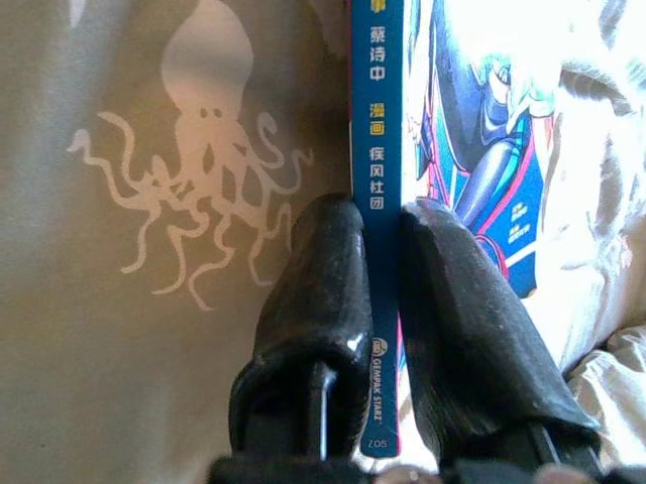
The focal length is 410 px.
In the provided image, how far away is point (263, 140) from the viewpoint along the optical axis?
9.2cm

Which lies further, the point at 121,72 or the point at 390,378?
the point at 390,378

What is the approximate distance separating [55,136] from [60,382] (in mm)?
54

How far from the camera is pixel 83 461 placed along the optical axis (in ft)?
0.323

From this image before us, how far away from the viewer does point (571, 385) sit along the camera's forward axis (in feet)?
1.242

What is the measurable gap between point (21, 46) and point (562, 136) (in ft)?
0.659

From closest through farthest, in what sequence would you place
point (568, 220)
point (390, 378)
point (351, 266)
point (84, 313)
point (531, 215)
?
point (351, 266) → point (84, 313) → point (390, 378) → point (531, 215) → point (568, 220)

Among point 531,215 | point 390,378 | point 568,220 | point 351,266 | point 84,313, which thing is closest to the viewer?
point 351,266

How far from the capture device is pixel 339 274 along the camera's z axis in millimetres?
63

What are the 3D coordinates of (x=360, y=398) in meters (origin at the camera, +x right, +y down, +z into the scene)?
(0.006, 0.024, 0.061)

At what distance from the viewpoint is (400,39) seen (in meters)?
0.076

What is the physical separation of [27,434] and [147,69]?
0.281 ft

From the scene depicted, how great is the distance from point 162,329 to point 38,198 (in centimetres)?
3.9

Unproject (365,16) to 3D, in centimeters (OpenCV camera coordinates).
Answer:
(0.9, -4.3, 7.7)

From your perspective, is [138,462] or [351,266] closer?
[351,266]

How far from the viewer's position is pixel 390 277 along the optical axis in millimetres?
91

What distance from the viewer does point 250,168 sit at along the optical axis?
0.093 metres

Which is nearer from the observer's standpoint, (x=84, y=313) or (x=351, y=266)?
(x=351, y=266)

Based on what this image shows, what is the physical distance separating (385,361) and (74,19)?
9.7 centimetres

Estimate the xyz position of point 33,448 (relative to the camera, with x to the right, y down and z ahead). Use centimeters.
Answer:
(-6.6, 4.9, 9.4)

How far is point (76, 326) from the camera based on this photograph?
0.282 feet

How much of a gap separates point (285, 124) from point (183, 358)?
0.063 metres

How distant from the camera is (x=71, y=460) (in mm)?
98
